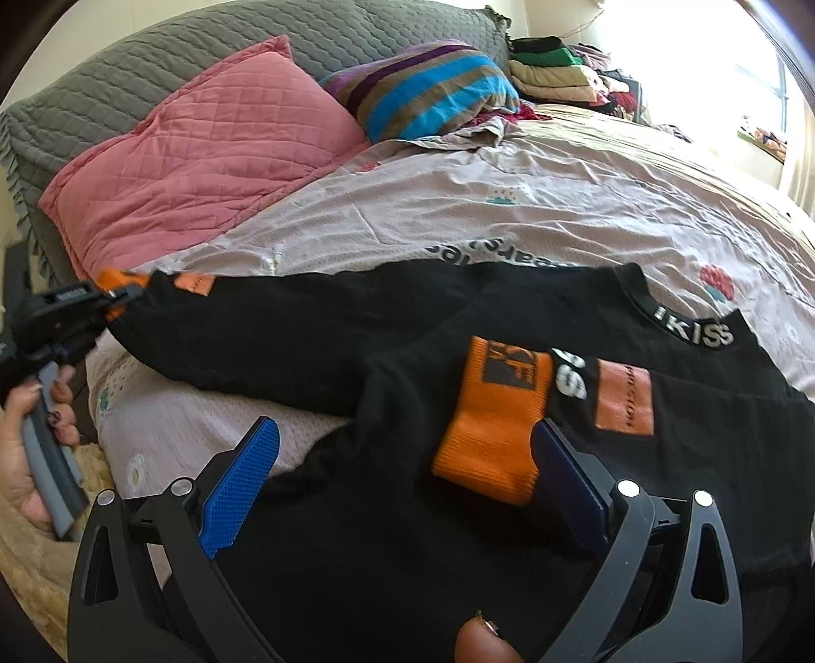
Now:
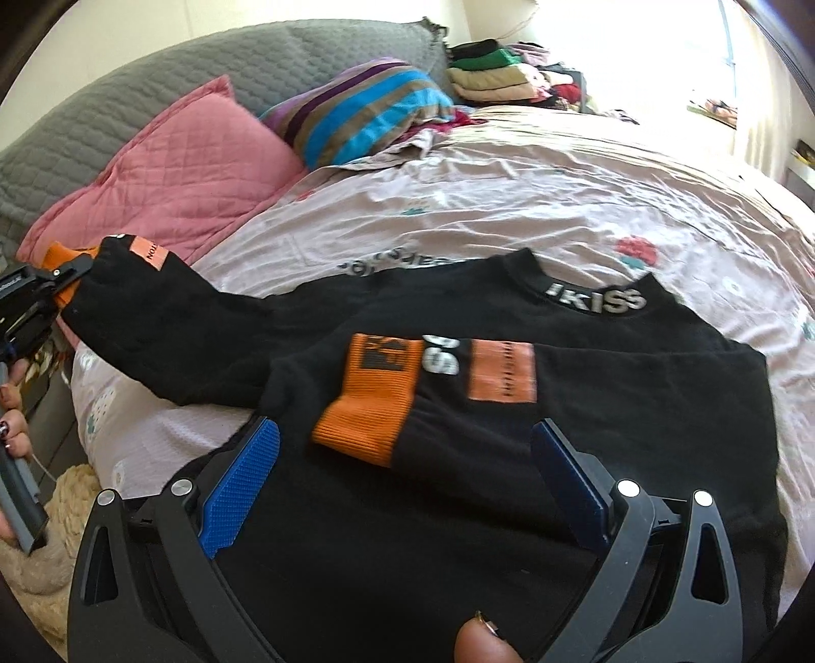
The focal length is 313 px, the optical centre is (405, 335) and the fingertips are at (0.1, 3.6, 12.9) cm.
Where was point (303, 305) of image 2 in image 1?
[391, 290]
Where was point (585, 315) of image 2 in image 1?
[687, 345]
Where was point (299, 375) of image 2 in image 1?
[401, 382]
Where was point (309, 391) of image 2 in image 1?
[415, 403]
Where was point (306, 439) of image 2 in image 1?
[420, 469]
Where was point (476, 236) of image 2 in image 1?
[576, 240]
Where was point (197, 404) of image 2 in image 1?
[248, 398]
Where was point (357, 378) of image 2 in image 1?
[480, 393]
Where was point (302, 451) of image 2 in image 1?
[412, 482]
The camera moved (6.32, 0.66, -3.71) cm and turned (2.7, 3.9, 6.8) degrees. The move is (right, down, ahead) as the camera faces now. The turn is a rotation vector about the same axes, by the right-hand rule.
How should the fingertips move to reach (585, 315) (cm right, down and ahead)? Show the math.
In image 1: (687, 345)
Lens distortion: too large to triangulate
Depth ≈ 22.0 cm
Right of the camera ≈ 14.4 cm
Down from the camera ≈ -1.6 cm
Offset = (right, down, depth) − fingertips = (14.4, -1.6, 22.0) − (0.1, 3.6, 12.9) = (14.3, -5.2, 9.1) cm
Is that point where the fingertips would close? no
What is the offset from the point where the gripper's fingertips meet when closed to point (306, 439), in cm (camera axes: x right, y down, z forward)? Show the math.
In image 1: (420, 469)
Lens distortion: too large to triangulate
Depth ≈ 17.3 cm
Right of the camera ≈ -5.9 cm
Down from the camera ≈ 6.2 cm
Offset = (right, down, depth) − fingertips = (-5.9, 6.2, 17.3) − (0.1, 3.6, 12.9) = (-6.0, 2.6, 4.4) cm
Is that point where the fingertips would close? no
